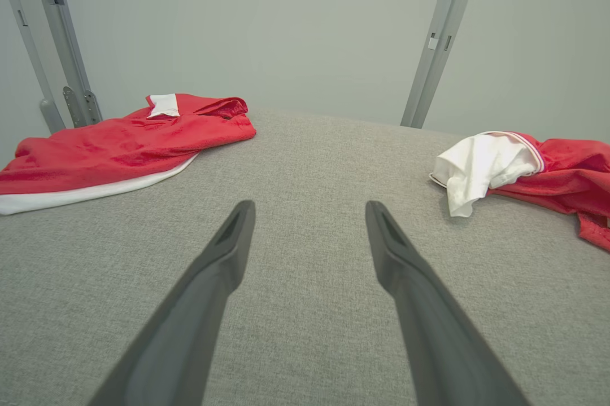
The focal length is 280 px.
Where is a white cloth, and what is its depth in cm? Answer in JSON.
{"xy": [493, 157], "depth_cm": 26.7}
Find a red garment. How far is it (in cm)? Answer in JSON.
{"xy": [129, 158], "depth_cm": 28.2}
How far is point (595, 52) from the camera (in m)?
0.65
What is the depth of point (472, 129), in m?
0.80
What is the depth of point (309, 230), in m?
0.25
